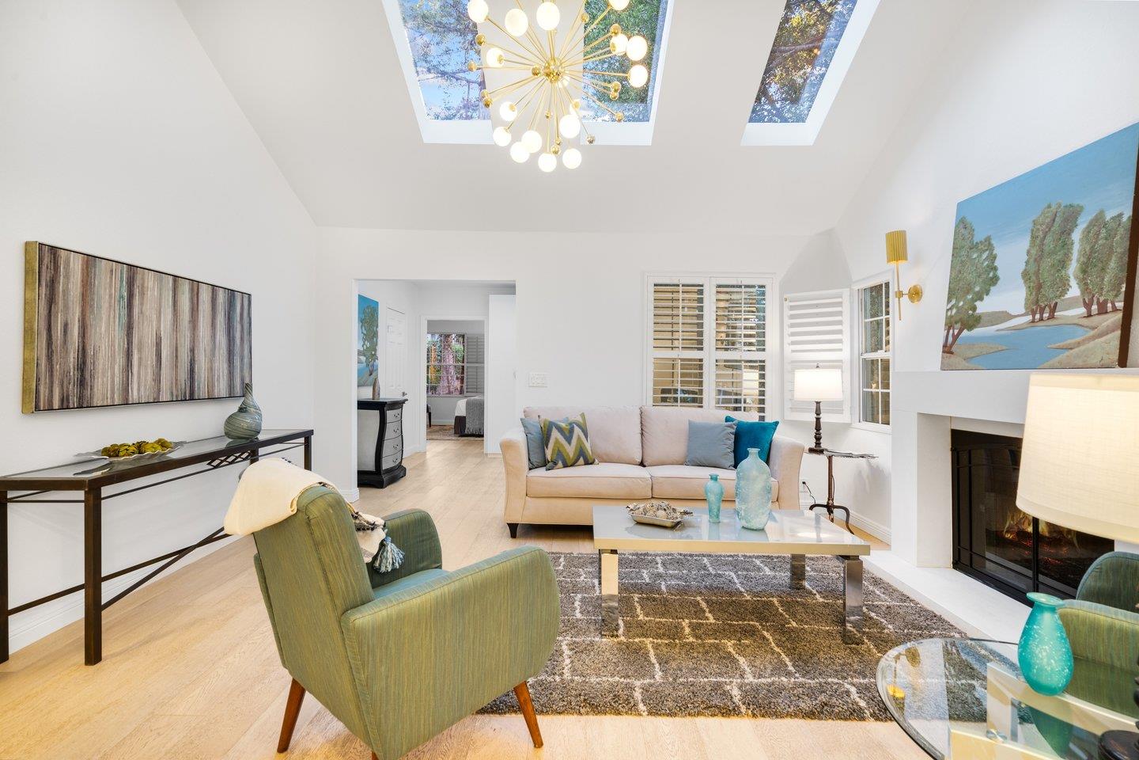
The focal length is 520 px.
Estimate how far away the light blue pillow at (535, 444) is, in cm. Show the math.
Edges: (530, 418), (539, 468)
Physical size ≈ 39.0 cm
Size in pixels = sqrt((539 - 530)^2 + (468 - 418)^2) = 51 px
Depth = focal length * physical size / size in pixels = 520 * 39.0 / 51 = 397.6 cm
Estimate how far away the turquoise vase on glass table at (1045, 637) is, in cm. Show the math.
Edges: (1044, 593), (1044, 695)
Physical size ≈ 21.5 cm
Size in pixels = 695 - 593 = 102 px
Depth = focal length * physical size / size in pixels = 520 * 21.5 / 102 = 109.6 cm
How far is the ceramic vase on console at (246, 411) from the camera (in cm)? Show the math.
Edges: (251, 384), (224, 434)
Physical size ≈ 36.9 cm
Size in pixels = sqrt((251 - 224)^2 + (434 - 384)^2) = 57 px
Depth = focal length * physical size / size in pixels = 520 * 36.9 / 57 = 336.6 cm
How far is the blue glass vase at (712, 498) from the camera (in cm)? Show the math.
Edges: (714, 473), (714, 523)
Physical size ≈ 26.5 cm
Size in pixels = 523 - 473 = 50 px
Depth = focal length * physical size / size in pixels = 520 * 26.5 / 50 = 275.6 cm
